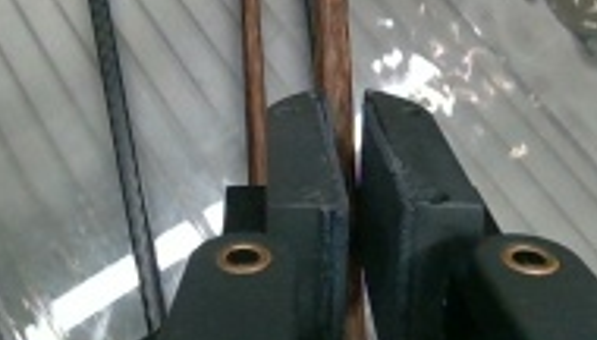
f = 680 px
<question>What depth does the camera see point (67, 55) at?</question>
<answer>190 millimetres</answer>
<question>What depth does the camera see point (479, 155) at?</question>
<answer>187 millimetres</answer>
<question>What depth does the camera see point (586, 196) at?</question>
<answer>185 millimetres</answer>
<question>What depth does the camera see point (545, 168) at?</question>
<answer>187 millimetres</answer>
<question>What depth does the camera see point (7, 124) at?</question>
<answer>182 millimetres</answer>
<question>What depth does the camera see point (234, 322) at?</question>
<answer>62 millimetres</answer>
